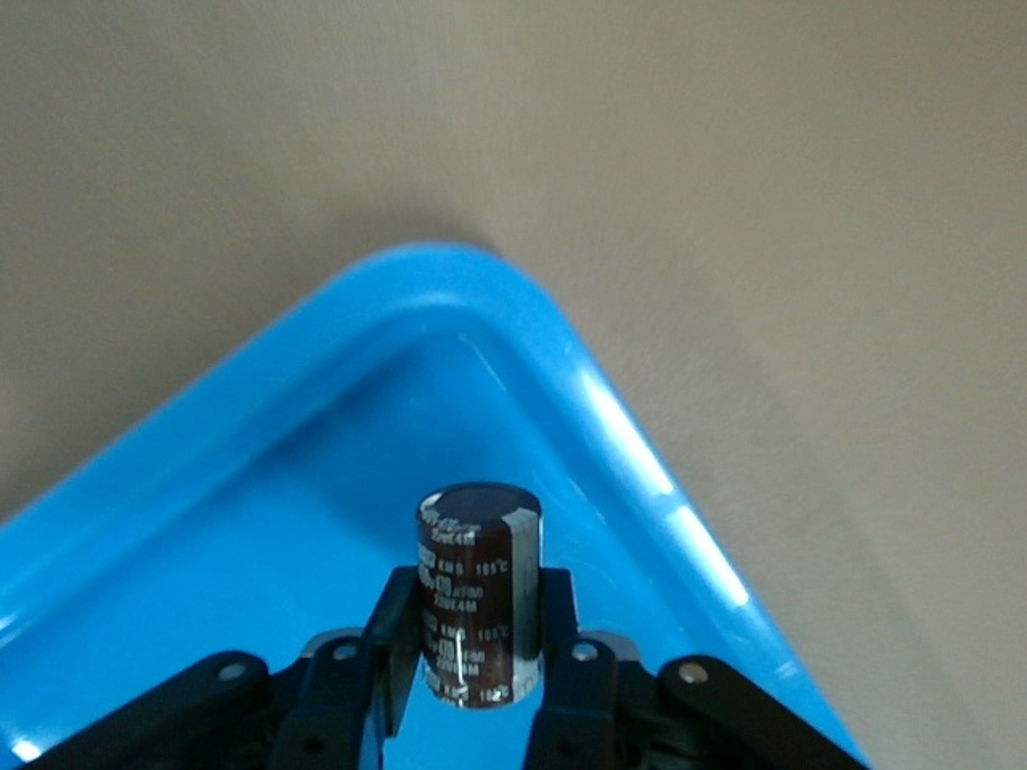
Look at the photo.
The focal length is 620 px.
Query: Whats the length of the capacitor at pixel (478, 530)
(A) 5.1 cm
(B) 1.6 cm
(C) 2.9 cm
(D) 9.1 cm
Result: (A) 5.1 cm
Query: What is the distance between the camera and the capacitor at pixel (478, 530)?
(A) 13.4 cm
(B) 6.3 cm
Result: (A) 13.4 cm
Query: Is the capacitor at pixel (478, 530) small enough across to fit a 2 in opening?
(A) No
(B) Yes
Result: (B) Yes
